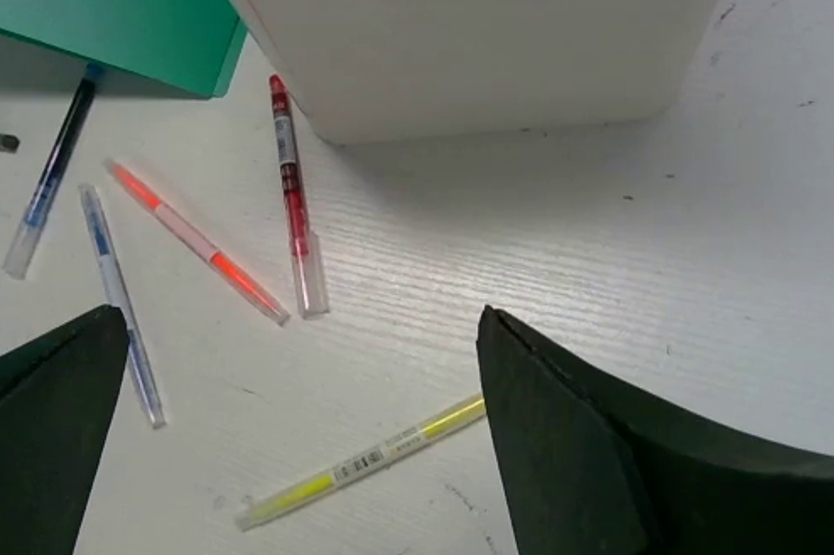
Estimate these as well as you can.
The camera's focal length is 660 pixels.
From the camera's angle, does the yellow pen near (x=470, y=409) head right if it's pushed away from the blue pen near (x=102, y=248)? yes
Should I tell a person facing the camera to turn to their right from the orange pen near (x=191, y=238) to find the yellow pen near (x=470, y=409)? no
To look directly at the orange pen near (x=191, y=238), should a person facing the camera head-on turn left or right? right
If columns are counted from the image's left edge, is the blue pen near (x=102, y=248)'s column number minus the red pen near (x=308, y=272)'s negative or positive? negative
